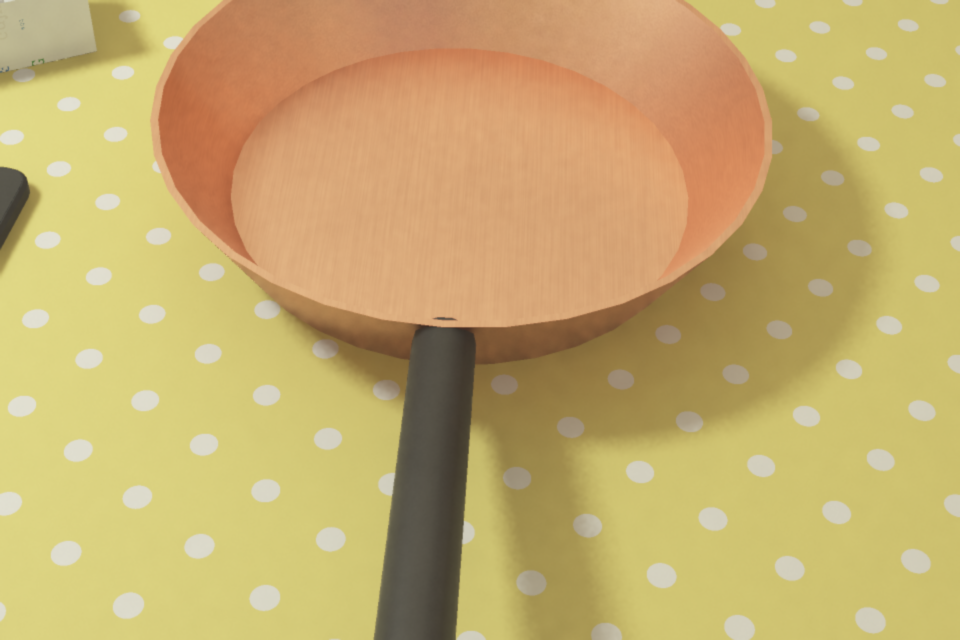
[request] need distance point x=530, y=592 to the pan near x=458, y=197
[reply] 187 mm
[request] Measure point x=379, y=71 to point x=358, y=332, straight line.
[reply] 175 mm
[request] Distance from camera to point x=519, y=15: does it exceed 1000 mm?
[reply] No
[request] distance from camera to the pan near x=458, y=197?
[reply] 611 mm
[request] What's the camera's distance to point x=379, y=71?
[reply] 667 mm
